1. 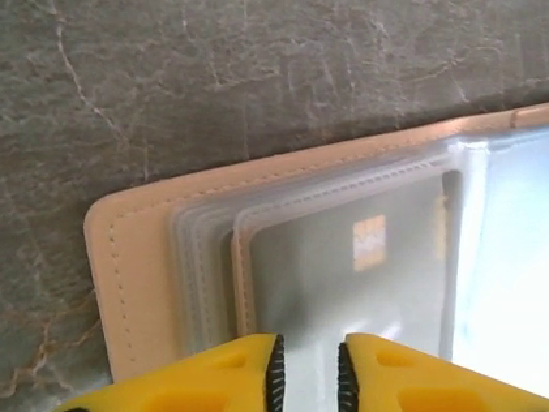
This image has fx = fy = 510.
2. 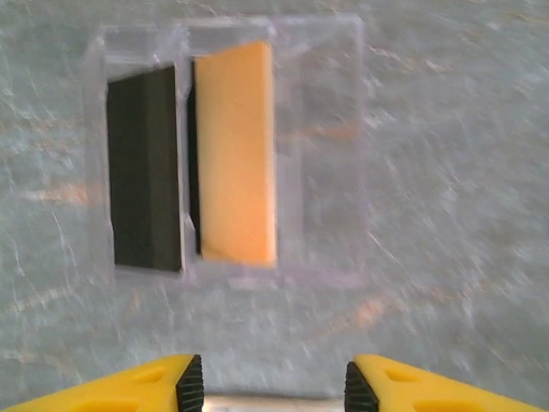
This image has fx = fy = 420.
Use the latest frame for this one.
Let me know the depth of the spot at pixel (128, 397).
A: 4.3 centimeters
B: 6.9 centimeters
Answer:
B
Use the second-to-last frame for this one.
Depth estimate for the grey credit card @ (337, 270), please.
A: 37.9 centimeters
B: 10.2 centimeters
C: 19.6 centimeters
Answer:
B
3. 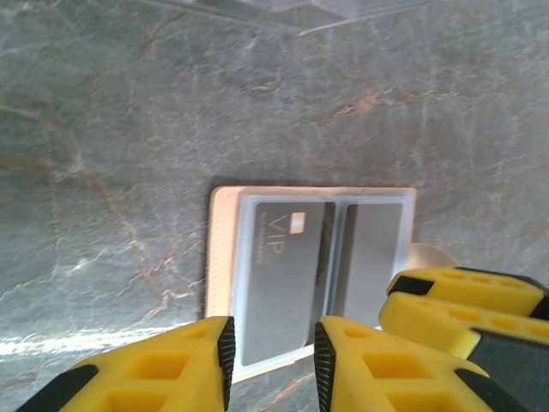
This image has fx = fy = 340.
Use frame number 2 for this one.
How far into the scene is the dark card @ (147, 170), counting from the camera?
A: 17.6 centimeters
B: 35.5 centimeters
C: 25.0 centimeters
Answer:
A
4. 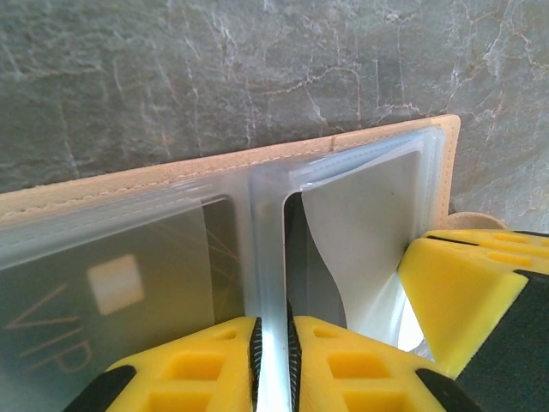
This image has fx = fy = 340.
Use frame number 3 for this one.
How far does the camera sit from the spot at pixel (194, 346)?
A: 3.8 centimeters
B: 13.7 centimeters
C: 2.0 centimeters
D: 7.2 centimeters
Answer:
D
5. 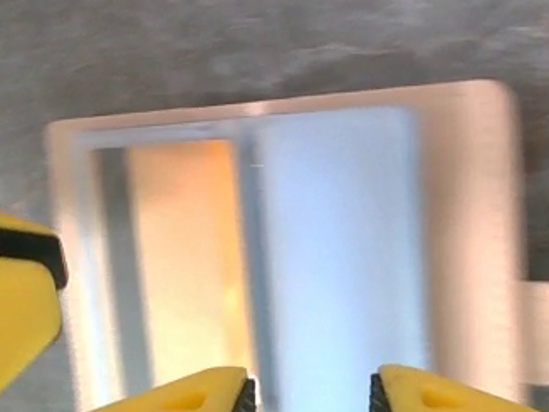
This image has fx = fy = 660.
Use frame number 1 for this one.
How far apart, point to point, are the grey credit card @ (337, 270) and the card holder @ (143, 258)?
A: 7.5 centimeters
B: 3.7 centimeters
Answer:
B
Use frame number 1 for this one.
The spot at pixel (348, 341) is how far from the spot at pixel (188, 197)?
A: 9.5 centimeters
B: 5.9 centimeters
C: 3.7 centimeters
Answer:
C
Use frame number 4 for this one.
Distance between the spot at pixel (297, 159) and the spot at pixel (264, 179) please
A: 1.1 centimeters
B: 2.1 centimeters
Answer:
A
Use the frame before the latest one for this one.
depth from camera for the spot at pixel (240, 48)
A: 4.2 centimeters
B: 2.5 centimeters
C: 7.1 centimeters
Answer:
C
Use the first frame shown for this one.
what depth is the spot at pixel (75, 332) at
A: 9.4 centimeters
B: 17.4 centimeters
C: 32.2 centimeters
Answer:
A
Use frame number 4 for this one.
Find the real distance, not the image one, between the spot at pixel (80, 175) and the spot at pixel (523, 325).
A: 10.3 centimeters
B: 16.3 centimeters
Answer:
A
